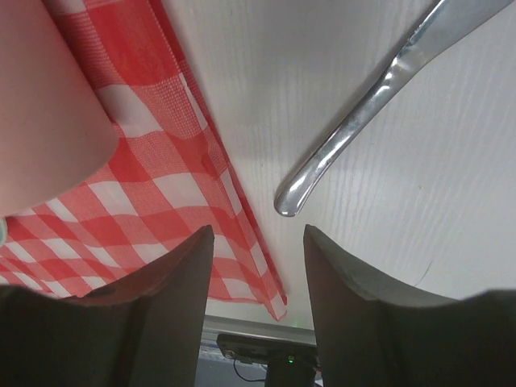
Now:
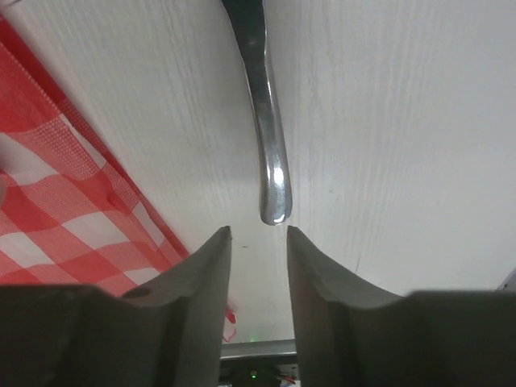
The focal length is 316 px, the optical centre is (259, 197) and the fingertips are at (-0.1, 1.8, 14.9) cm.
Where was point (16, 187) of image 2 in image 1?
[123, 138]
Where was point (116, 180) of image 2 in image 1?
[212, 144]
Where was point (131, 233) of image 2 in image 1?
[212, 198]
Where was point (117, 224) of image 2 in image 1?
[201, 187]
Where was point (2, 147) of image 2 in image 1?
[120, 99]
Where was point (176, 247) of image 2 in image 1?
[249, 219]
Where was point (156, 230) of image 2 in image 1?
[236, 199]
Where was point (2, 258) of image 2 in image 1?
[95, 202]
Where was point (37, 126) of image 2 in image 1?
[159, 81]
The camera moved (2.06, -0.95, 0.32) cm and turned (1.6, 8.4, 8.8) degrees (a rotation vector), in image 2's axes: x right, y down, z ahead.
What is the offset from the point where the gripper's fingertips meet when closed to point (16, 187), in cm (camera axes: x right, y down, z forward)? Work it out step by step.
Match in image 1: (123, 138)
Lens distortion: small
Corrected for the turn = (123, 138) rotated by (-1.6, -8.4, -8.8) degrees = (57, 170)
Disparity in x = 57 - 16 = 41 px
Pixels from centre = 57 - 259 = -202 px
Depth = (focal length * move right - pixels from centre * move ahead) / disparity = (316 * 2.06 - (-202) * 0.32) / 41 = (650.96 - (-64.64)) / 41 = 715.6 / 41 = 17.5 cm
Right of the camera ~ -13.6 cm
Down from the camera ~ -0.6 cm
Offset = (right, down, depth) - fingertips = (-13.6, -0.6, 17.5) - (-0.1, 1.8, 14.9) = (-13.5, -2.4, 2.6) cm
Would the fingertips close on that exact spot? no
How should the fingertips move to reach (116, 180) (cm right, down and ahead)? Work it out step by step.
Match in image 1: (212, 144)
Lens distortion: small
Corrected for the turn = (212, 144) rotated by (-1.6, -8.4, -8.8) degrees = (156, 163)
Disparity in x = 156 - 116 = 40 px
Pixels from centre = 156 - 259 = -103 px
Depth = (focal length * move right - pixels from centre * move ahead) / disparity = (316 * 2.06 - (-103) * 0.32) / 40 = (650.96 - (-32.96)) / 40 = 683.92 / 40 = 17.1 cm
Right of the camera = (x - centre x) * depth / focal length = (116 - 259) * 17.1 / 316 = -7.7 cm
Down from the camera = (y - centre y) * depth / focal length = (180 - 197) * 17.1 / 316 = -0.9 cm
Offset = (right, down, depth) - fingertips = (-7.7, -0.9, 17.1) - (-0.1, 1.8, 14.9) = (-7.6, -2.7, 2.2) cm
Would the fingertips close on that exact spot? no
